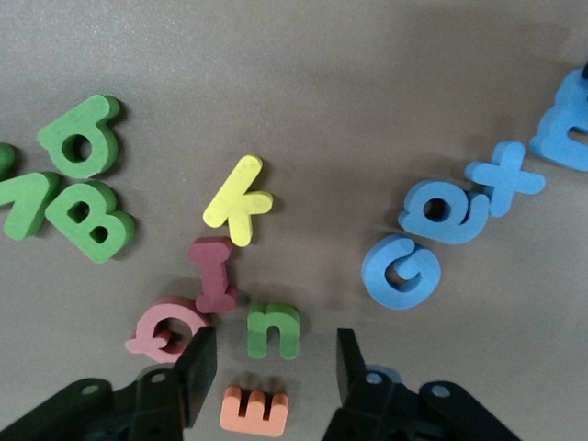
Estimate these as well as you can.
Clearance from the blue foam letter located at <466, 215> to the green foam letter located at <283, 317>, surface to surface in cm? 5.9 centimeters
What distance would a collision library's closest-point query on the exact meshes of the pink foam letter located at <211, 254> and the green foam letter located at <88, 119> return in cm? 4.4 centimeters
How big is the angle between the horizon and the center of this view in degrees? 75°
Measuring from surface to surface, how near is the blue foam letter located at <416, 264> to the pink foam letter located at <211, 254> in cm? 5.4 centimeters
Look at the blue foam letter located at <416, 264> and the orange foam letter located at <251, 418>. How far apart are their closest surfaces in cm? 6.6 centimeters
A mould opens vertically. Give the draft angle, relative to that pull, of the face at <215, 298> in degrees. 89°
